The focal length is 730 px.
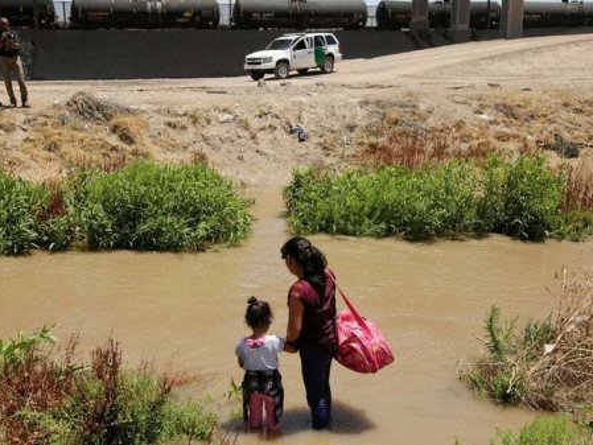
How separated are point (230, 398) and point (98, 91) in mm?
14255

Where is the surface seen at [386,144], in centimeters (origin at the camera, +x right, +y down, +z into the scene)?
(218, -189, 1777)

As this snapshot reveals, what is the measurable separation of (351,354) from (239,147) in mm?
12651

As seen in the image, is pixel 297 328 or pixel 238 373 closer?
pixel 297 328

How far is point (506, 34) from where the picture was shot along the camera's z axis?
42418 millimetres

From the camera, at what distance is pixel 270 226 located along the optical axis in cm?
1278

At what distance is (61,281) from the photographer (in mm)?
9617

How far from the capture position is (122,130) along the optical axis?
1650 centimetres

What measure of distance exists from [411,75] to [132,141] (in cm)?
1334

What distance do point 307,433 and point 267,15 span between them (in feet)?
120

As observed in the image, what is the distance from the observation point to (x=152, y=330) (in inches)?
316

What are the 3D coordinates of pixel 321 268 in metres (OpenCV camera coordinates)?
(0.17, 0.32, 5.03)

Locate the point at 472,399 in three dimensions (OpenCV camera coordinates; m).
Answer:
(1.51, 1.52, 6.31)

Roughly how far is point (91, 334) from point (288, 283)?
9.59ft

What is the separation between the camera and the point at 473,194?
41.7ft

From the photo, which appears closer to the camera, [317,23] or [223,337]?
[223,337]

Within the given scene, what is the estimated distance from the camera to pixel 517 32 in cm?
4306

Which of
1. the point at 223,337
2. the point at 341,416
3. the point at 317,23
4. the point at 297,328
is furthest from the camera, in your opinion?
the point at 317,23

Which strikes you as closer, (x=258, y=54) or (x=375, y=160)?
(x=375, y=160)

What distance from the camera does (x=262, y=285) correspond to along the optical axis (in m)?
9.68

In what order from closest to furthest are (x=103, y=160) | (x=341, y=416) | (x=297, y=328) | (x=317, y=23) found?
1. (x=297, y=328)
2. (x=341, y=416)
3. (x=103, y=160)
4. (x=317, y=23)

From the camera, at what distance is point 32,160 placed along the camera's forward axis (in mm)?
14867

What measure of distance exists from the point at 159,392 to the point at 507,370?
9.67ft
